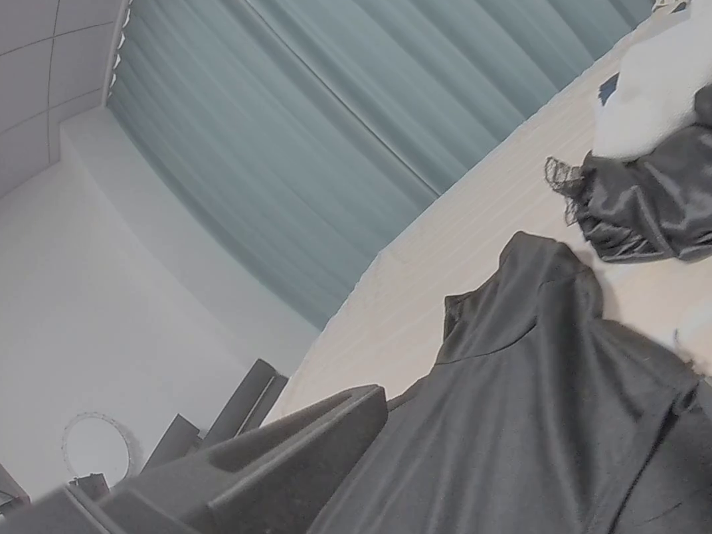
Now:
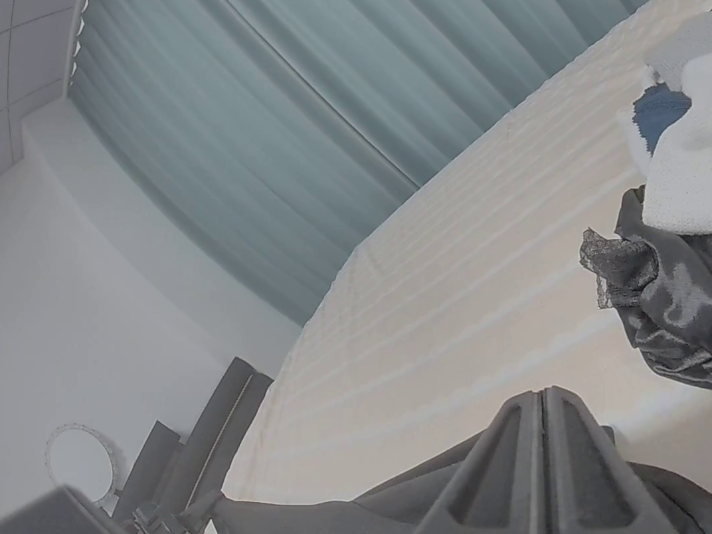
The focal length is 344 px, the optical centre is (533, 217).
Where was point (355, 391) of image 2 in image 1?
[375, 348]
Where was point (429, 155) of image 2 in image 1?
[450, 167]
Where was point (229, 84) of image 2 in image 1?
[266, 98]
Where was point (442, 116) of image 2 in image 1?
[463, 130]
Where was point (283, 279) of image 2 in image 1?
[309, 285]
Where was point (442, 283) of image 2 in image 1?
[456, 253]
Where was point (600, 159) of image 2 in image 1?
[588, 142]
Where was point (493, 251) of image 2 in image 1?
[499, 221]
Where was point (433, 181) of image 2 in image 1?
[453, 187]
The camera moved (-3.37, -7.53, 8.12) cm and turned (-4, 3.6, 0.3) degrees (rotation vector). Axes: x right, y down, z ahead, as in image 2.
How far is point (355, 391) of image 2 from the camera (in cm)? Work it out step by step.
Match in image 1: (375, 348)
Lens distortion: too large to triangulate
Depth by eye ≈ 44.9 cm
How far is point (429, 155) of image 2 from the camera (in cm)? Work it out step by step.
Match in image 1: (450, 167)
Lens distortion: small
Corrected for the turn = (450, 167) rotated by (4, -3.6, -0.3) degrees = (425, 142)
Disparity in y = 142 − 155 = -13 px
Pixels from centre = 142 − 217 = -75 px
Depth = (focal length × move down − pixels from centre × move ahead) ÷ disparity = (344 × (-7.53) − (-75) × 8.12) ÷ (-13) = (-2590.32 − (-609)) ÷ (-13) = -1981.32 ÷ (-13) = 152.4 cm
